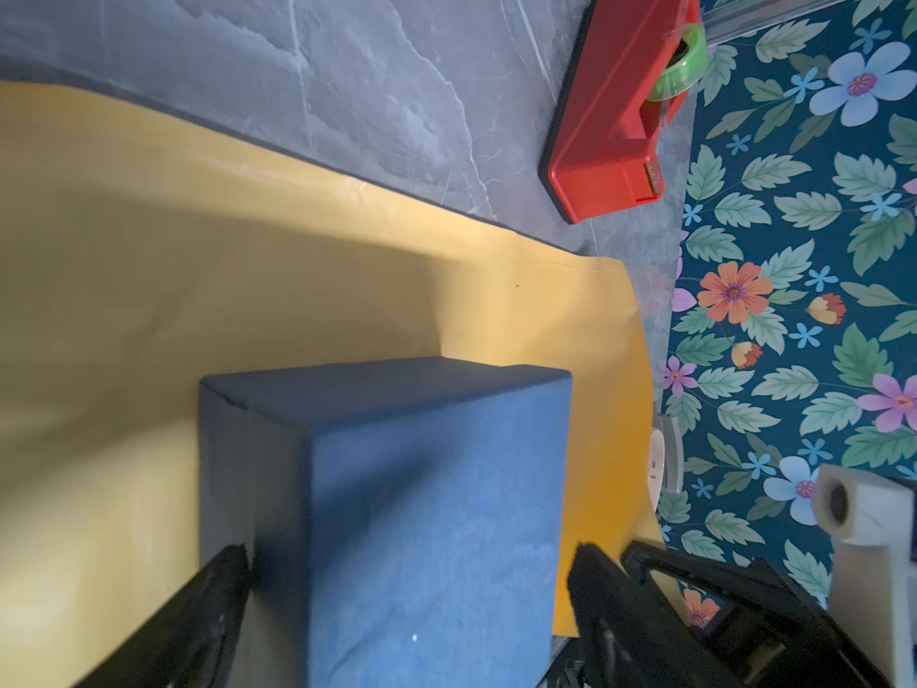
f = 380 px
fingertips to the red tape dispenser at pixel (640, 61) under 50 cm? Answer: Yes.
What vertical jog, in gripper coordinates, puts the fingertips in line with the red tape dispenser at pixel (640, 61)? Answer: Up 13.2 cm.
